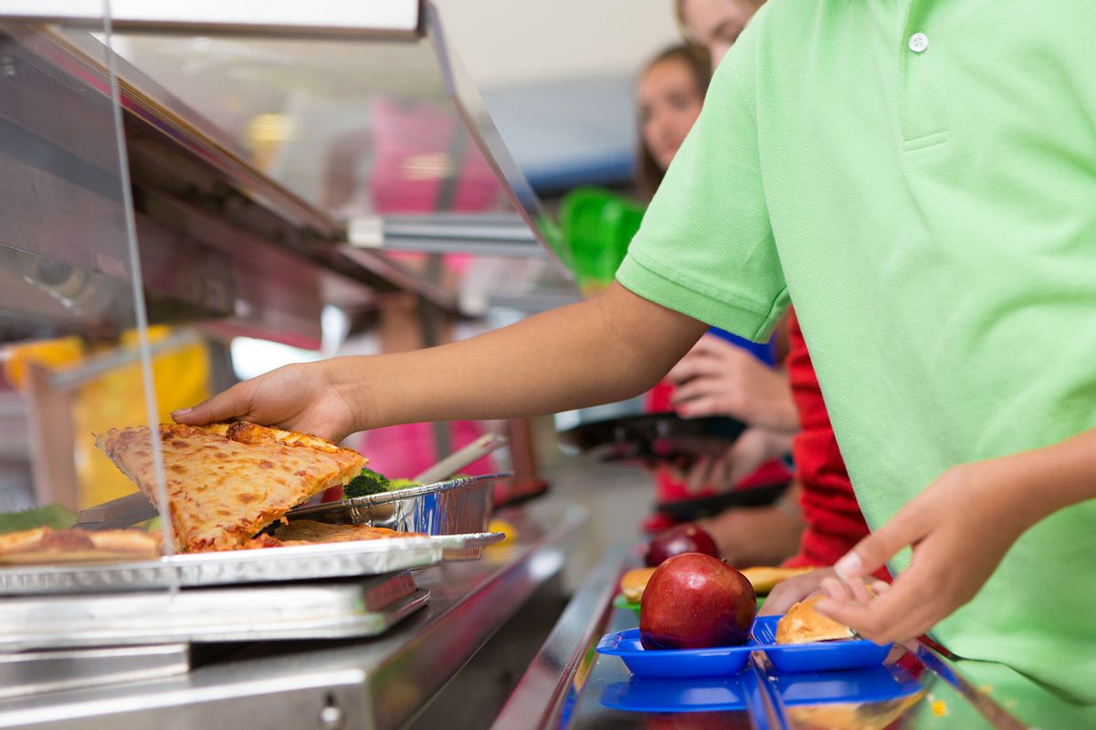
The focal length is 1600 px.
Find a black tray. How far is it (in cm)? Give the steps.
Position in the image: (652, 437)
Edges: (563, 439), (744, 428)
Apparent size = sqrt((744 - 563)^2 + (439 - 428)^2) = 181 px
Real size ≈ 21.5 cm
Depth = focal length * real size / apparent size = 1600 * 21.5 / 181 = 190.1 cm
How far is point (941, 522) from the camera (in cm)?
87.4
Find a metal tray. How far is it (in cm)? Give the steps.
Position in the image: (416, 506)
Edges: (286, 516), (492, 503)
Apparent size = sqrt((492 - 286)^2 + (516 - 503)^2) = 206 px
Real size ≈ 14.2 cm
Depth = focal length * real size / apparent size = 1600 * 14.2 / 206 = 110.3 cm
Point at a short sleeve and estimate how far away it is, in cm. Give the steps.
Position in the image: (713, 219)
Edges: (705, 322), (749, 28)
Apparent size = sqrt((749 - 705)^2 + (322 - 28)^2) = 297 px
Real size ≈ 21.8 cm
Depth = focal length * real size / apparent size = 1600 * 21.8 / 297 = 117.4 cm
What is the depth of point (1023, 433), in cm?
101.6
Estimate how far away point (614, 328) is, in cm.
119.7
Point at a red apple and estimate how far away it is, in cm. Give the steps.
Position in the image: (696, 604)
Edges: (639, 612), (756, 597)
Apparent size = sqrt((756 - 639)^2 + (612 - 597)^2) = 118 px
Real size ≈ 7.6 cm
Depth = focal length * real size / apparent size = 1600 * 7.6 / 118 = 103.1 cm
